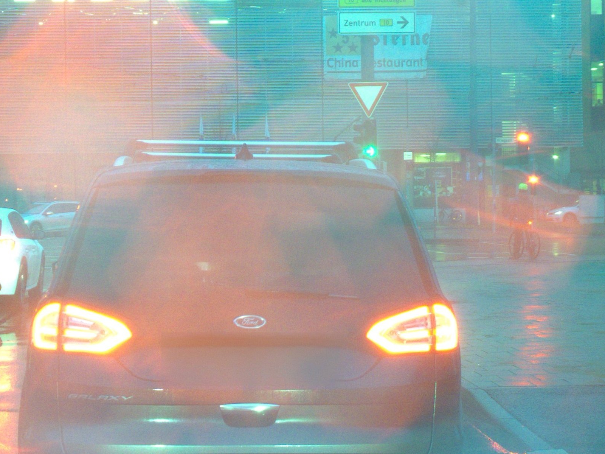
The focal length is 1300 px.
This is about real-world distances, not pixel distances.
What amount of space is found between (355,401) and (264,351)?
1.25 feet

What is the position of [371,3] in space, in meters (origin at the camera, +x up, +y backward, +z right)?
(4.63, -27.04, 1.44)

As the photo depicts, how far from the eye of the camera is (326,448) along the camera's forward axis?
4675 mm

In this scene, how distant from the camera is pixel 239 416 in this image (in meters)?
4.68

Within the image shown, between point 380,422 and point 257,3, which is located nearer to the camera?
point 380,422

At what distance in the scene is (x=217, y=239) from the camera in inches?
187

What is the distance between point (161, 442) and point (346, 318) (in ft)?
2.65

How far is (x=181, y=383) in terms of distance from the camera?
180 inches

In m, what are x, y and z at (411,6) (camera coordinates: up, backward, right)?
(4.56, -27.07, 2.28)

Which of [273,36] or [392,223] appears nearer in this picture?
[392,223]

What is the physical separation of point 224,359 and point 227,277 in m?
0.30

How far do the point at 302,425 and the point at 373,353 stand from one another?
0.37m

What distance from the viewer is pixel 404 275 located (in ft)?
15.7

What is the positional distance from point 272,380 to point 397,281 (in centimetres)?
61

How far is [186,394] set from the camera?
471 cm

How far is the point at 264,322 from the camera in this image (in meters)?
4.75

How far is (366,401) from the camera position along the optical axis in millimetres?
4687

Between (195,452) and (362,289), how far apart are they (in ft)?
2.77

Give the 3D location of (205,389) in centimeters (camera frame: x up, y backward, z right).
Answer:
(-59, -471, -35)

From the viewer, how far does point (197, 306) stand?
4.77 metres

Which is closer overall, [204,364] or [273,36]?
[204,364]
